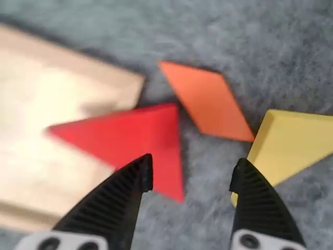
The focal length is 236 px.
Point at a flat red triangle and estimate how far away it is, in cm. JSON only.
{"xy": [130, 135], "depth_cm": 13.9}
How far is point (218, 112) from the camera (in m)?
0.144
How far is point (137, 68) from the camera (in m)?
0.144
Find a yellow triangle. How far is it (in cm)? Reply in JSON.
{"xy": [288, 140], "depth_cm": 14.0}
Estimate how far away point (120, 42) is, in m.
0.140
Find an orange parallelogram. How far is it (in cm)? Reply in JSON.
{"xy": [209, 101], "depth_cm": 14.2}
